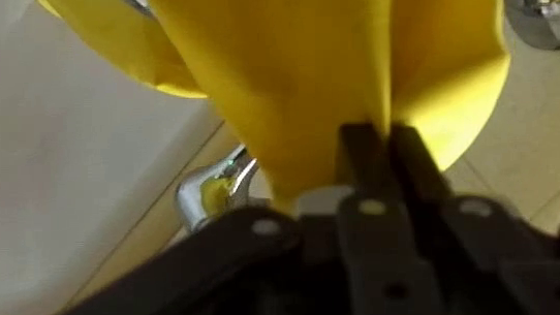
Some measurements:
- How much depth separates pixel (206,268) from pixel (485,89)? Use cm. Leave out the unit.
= 6.3
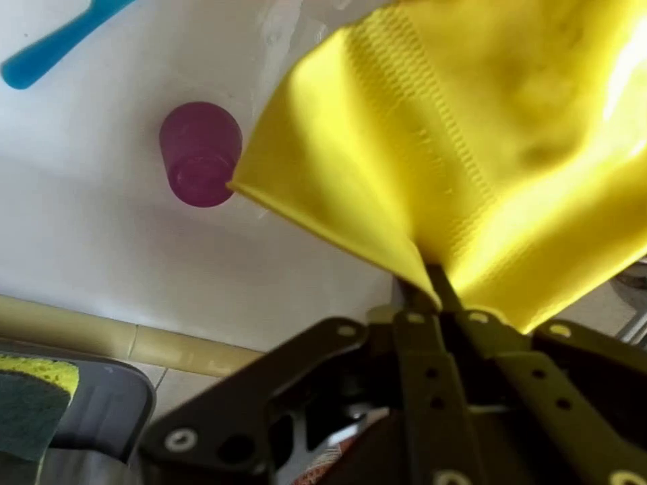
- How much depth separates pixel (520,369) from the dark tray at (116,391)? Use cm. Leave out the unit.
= 23.0
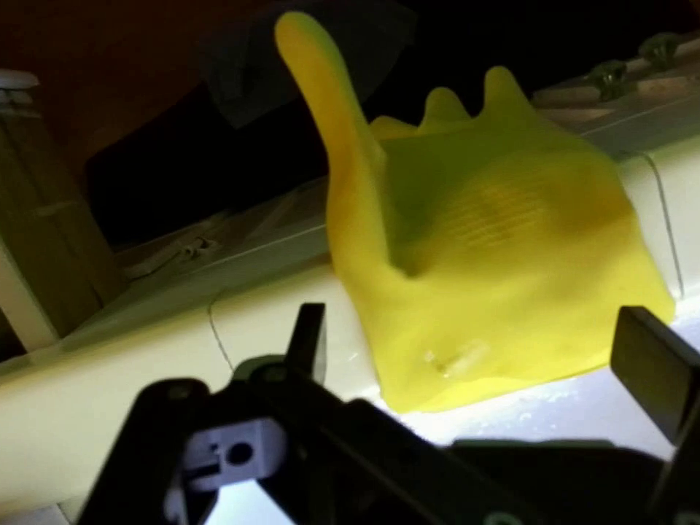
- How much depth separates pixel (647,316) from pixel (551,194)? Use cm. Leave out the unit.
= 2.6
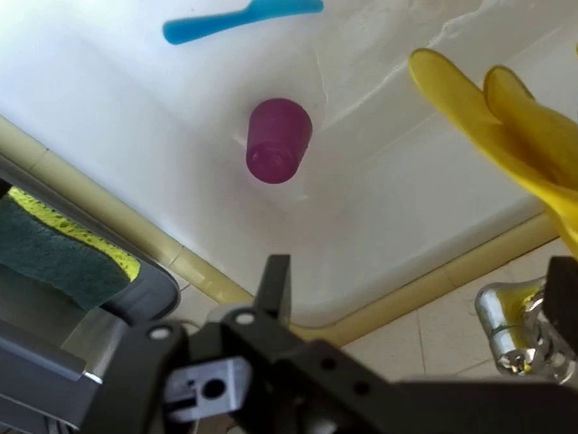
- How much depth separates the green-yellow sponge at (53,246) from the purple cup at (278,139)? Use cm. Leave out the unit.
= 11.8
